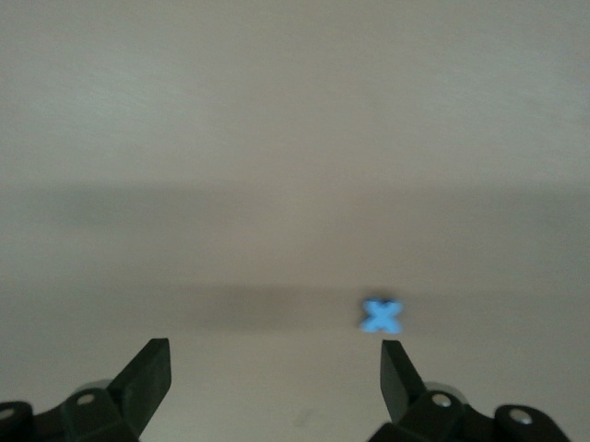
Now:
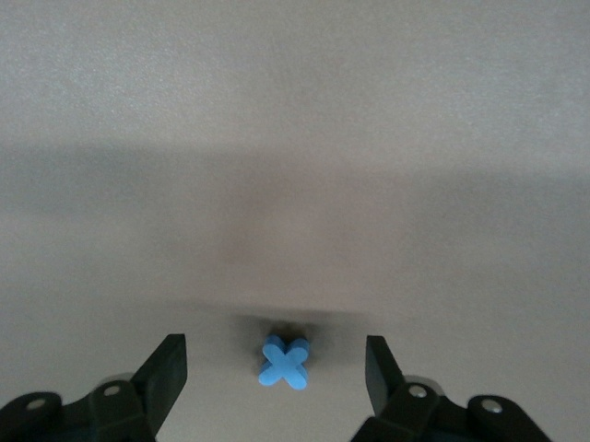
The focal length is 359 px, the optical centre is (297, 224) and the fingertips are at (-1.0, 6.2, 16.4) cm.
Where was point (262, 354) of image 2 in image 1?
[362, 310]
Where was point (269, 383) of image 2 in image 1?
[371, 330]
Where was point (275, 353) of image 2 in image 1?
[374, 306]
